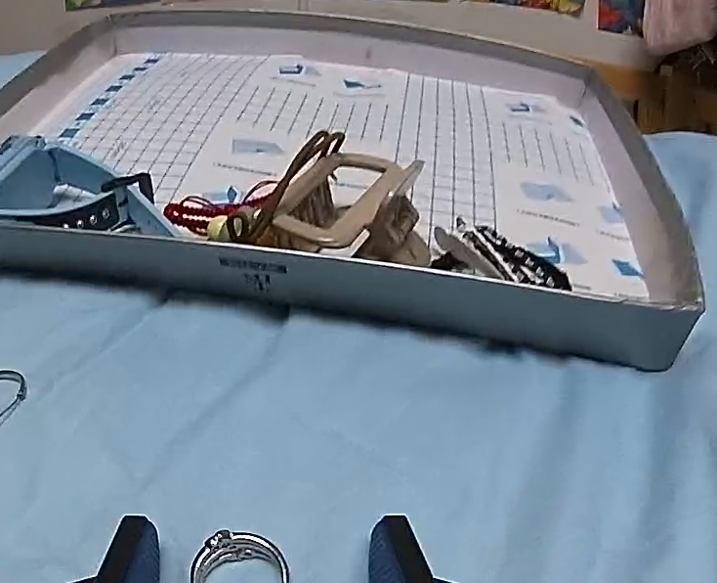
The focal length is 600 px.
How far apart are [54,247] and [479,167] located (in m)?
0.21

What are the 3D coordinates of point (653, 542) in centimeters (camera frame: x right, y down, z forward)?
(7.1, 5.4, 12.0)

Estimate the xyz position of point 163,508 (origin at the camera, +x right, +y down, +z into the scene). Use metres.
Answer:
(-0.045, 0.050, 0.128)

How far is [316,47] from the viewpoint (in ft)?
1.30

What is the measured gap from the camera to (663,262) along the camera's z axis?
240 millimetres

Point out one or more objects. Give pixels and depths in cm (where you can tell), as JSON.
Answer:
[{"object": "grey tray", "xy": [154, 272], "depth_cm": 21.5}, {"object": "small ring", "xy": [239, 582]}]

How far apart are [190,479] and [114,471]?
0.066 ft

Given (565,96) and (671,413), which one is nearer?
(671,413)

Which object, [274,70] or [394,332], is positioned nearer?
[394,332]

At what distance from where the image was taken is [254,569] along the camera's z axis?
4.45 inches

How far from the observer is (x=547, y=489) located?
14.2 centimetres

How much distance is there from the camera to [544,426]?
0.552ft

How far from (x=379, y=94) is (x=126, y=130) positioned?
153mm

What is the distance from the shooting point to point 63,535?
0.12m

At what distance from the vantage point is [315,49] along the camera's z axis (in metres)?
0.40

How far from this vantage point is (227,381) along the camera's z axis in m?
0.18

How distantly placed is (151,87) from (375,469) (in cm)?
30.0

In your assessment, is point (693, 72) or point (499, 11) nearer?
point (693, 72)
